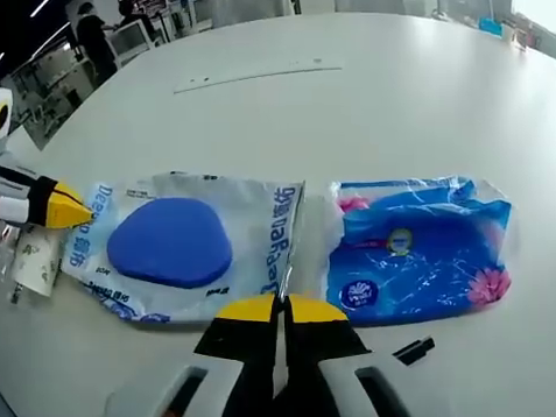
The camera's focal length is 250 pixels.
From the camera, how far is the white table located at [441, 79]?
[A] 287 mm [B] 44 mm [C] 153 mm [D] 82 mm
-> [A] 287 mm
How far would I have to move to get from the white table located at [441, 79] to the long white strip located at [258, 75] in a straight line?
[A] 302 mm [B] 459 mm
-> [A] 302 mm
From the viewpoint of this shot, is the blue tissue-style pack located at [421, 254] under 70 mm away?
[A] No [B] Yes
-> [A] No
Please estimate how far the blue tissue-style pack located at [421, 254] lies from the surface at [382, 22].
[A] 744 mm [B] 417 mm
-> [A] 744 mm
